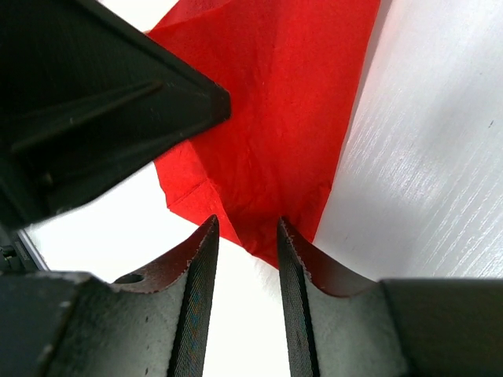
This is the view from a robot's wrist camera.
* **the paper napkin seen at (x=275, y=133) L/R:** right
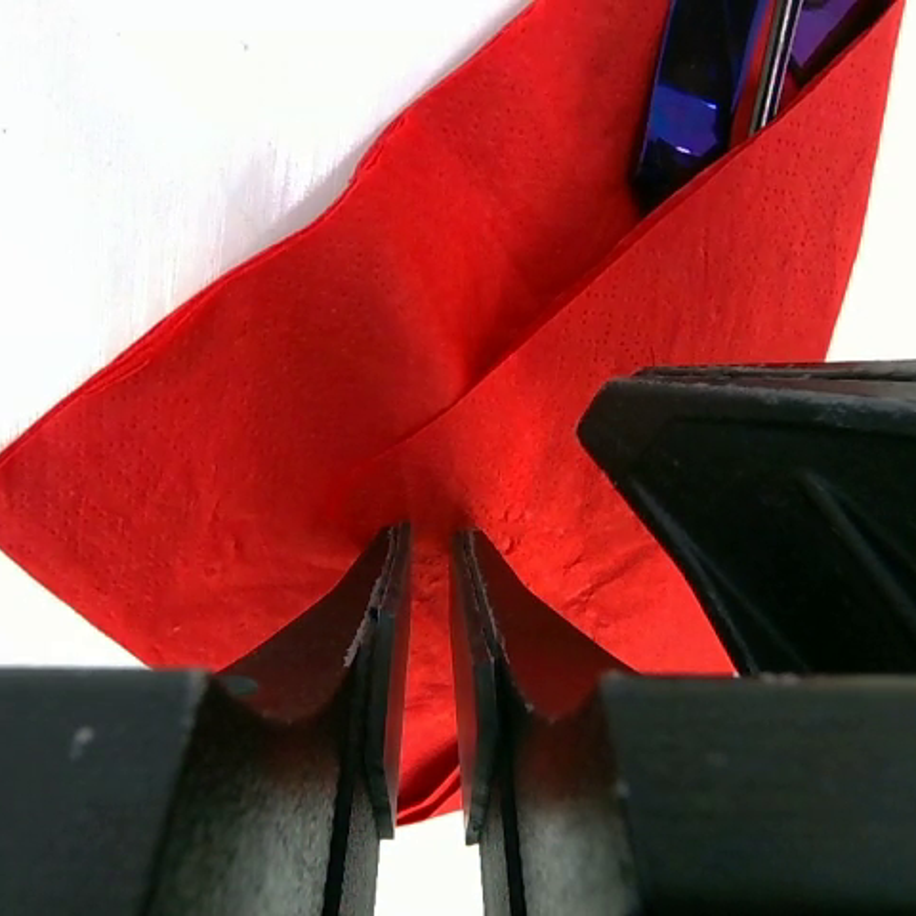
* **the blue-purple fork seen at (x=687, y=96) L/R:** right
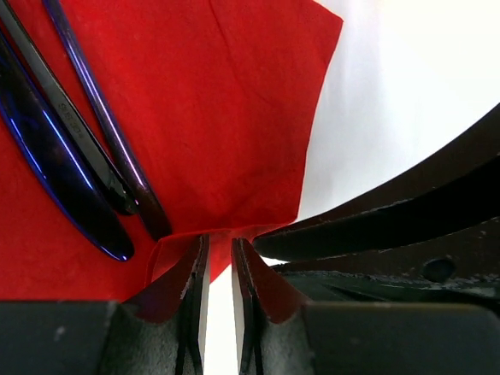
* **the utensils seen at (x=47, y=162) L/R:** left
